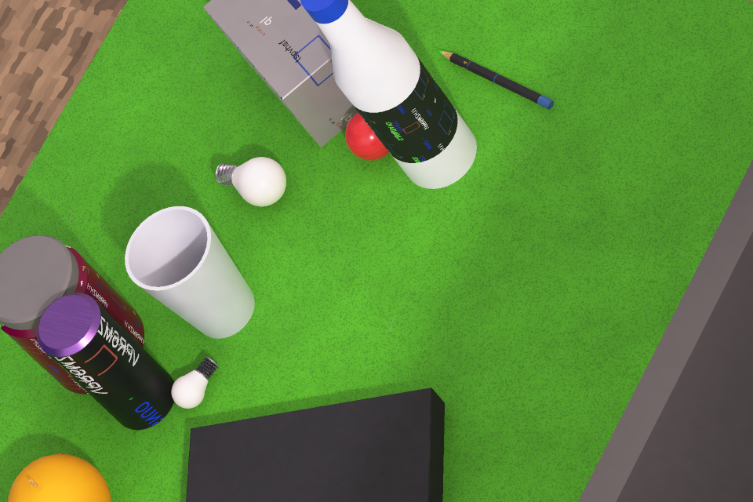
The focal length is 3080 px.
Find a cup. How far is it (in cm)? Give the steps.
Pixel: (190, 271)
Edge pixels: (138, 226), (253, 311)
Size in pixels = sqrt((253 - 138)**2 + (311 - 226)**2) = 143 px
Actual size ~ 11.3 cm
Distance from the camera = focal length * actual size / size in pixels = 3080 * 11.3 / 143 = 243.4 cm
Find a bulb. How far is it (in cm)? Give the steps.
Pixel: (255, 180)
Edge pixels: (250, 159), (250, 203)
Size in pixels = 203 - 159 = 44 px
Actual size ~ 3.4 cm
Distance from the camera = focal length * actual size / size in pixels = 3080 * 3.4 / 44 = 238.0 cm
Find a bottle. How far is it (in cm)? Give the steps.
Pixel: (395, 95)
Edge pixels: (355, 108), (420, 60)
Size in pixels = sqrt((420 - 355)**2 + (108 - 60)**2) = 81 px
Actual size ~ 6.0 cm
Distance from the camera = focal length * actual size / size in pixels = 3080 * 6.0 / 81 = 228.1 cm
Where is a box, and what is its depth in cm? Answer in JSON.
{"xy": [288, 60], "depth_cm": 238.2}
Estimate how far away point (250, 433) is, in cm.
228.5
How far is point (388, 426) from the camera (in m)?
2.240
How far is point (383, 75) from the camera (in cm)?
224.2
